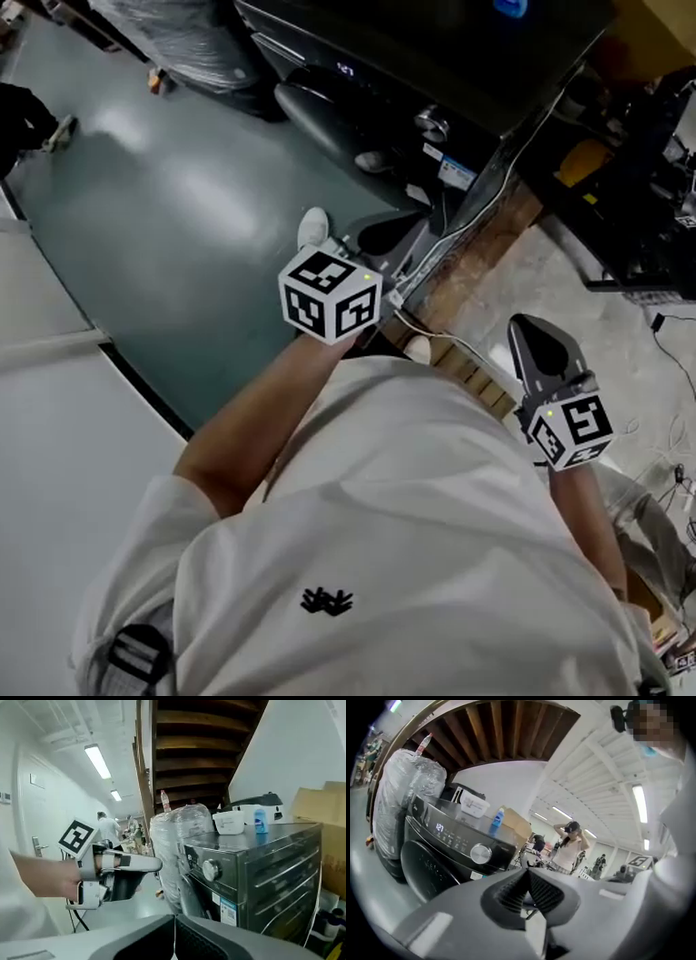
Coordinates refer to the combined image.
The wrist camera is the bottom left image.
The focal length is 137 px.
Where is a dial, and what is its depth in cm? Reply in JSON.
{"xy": [211, 869], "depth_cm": 39.4}
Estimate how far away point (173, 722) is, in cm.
104.6
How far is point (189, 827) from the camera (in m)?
1.169
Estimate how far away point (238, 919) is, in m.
0.334
